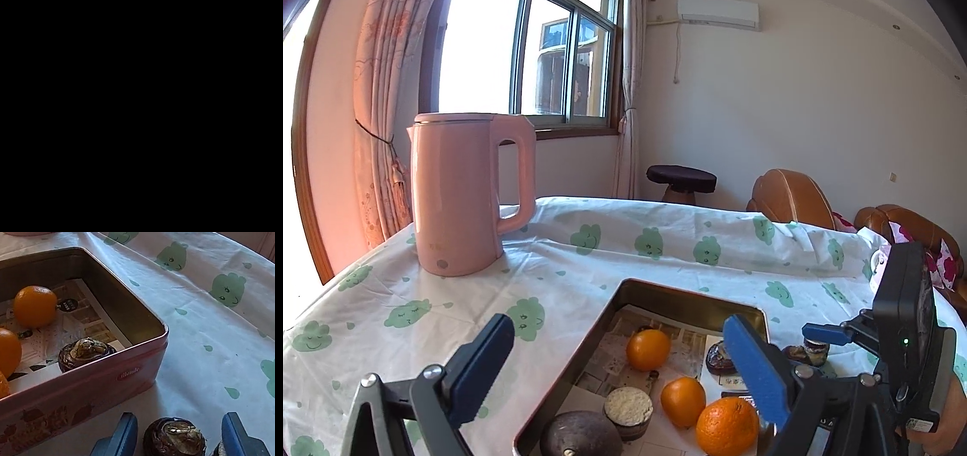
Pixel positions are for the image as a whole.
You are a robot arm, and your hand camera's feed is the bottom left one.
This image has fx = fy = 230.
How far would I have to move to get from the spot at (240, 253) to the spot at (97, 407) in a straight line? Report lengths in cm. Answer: 28 centimeters
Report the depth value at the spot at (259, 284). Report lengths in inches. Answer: The camera is 10 inches from the spot at (259, 284).
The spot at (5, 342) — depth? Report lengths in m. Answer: It's roughly 0.13 meters from the lens.
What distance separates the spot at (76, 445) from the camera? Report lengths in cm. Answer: Close to 13 centimeters.
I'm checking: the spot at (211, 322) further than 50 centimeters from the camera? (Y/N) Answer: N
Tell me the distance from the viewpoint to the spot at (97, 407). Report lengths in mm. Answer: About 137 millimeters.
